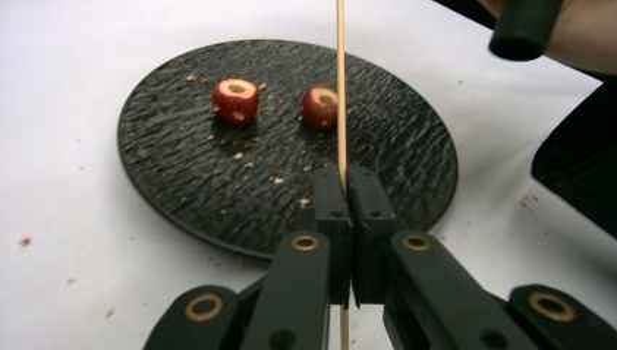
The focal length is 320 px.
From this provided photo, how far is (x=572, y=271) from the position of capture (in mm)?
183

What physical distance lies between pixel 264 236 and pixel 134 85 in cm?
17.0

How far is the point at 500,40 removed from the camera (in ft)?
0.476

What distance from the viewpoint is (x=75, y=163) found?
180 millimetres

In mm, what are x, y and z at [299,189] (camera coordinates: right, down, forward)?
(-5, 8, 180)

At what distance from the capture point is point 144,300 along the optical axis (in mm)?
136

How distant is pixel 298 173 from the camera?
18.8 centimetres

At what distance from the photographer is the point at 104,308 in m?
0.132

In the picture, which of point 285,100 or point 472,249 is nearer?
point 472,249

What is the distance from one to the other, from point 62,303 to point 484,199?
0.238m

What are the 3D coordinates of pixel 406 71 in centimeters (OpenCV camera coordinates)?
(10.0, -10.6, 32.3)

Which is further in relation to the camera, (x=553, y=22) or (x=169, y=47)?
(x=169, y=47)

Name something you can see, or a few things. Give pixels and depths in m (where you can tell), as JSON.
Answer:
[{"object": "thin wooden skewer", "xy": [340, 79]}, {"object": "round black plate", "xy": [182, 180], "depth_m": 0.162}]

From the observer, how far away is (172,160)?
0.170m

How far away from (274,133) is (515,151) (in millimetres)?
196

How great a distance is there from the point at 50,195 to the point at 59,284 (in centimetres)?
5.3

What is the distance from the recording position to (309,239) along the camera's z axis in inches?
2.89

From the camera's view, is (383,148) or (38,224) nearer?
(38,224)
